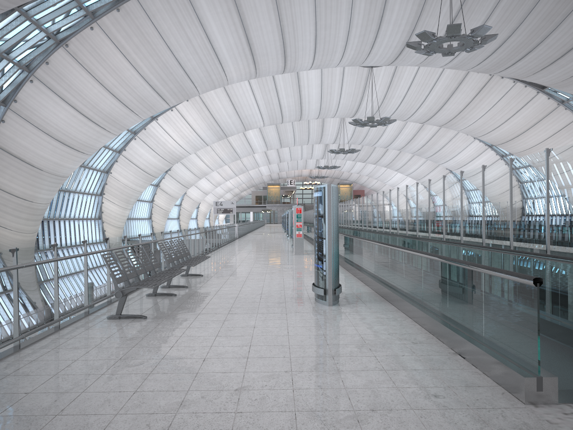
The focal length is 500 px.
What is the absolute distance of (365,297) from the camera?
27.9ft

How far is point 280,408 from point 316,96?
44241 millimetres

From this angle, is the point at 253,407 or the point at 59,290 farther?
the point at 59,290

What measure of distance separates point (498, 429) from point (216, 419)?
72.4 inches

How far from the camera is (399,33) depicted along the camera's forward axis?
96.3 feet

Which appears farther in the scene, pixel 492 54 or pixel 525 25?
pixel 492 54

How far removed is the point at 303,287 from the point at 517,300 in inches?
239

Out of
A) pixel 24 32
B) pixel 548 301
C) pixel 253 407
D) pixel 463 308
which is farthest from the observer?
pixel 24 32

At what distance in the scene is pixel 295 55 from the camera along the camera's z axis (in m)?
30.8

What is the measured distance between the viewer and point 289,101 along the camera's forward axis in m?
46.2

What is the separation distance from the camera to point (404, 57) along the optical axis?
32.8 meters

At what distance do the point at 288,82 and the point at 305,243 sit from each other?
21.3 m

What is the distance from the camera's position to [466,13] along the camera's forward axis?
27636 millimetres

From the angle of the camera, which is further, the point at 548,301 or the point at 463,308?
the point at 548,301

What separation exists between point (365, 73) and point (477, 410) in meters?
42.5

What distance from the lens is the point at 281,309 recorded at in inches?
290

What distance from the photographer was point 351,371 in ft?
14.4

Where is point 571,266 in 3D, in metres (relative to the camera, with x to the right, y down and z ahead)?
(3.04, 0.55, 5.30)

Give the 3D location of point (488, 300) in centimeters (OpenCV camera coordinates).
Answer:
(181, 76, 444)

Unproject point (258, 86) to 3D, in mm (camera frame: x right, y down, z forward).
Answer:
(-2433, -11281, 43592)

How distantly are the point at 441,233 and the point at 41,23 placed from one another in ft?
68.6

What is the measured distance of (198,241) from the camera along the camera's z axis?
17748 millimetres

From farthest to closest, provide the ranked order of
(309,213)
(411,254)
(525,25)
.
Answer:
(309,213) → (525,25) → (411,254)
